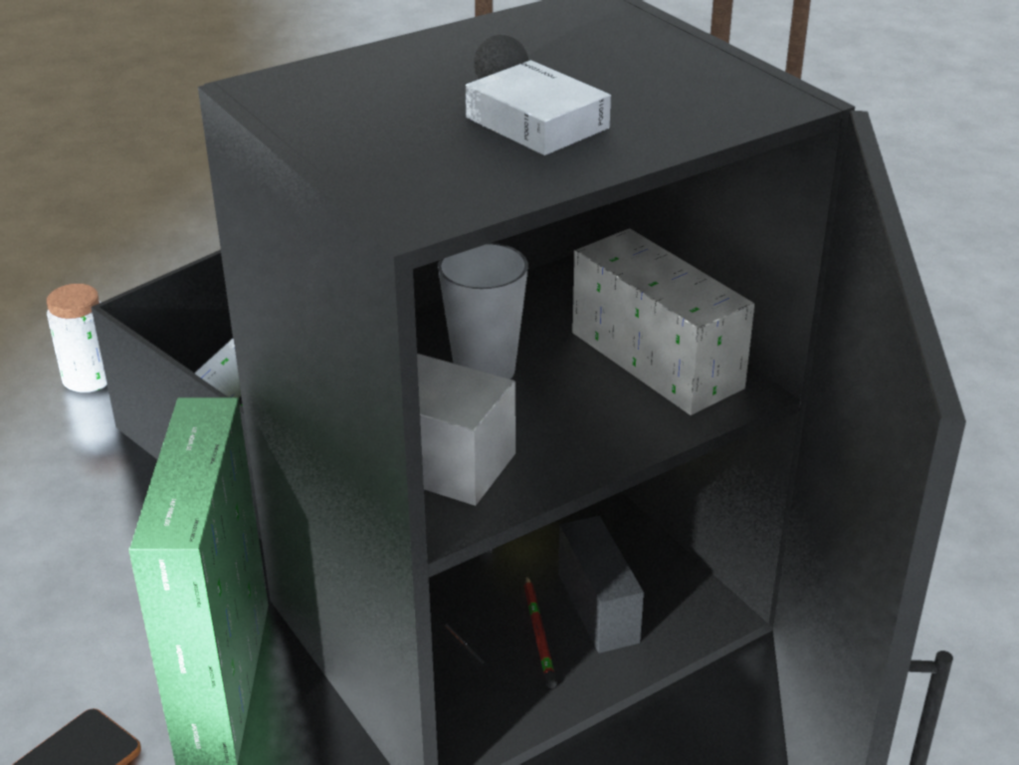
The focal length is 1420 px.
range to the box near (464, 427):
1.1 m.
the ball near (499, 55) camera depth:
1.1 m.
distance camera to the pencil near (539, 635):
1.4 m.
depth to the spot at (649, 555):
1.5 m.
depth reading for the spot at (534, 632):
1.4 m.
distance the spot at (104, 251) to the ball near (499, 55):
1.1 m.
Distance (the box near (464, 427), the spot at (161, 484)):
0.3 m.
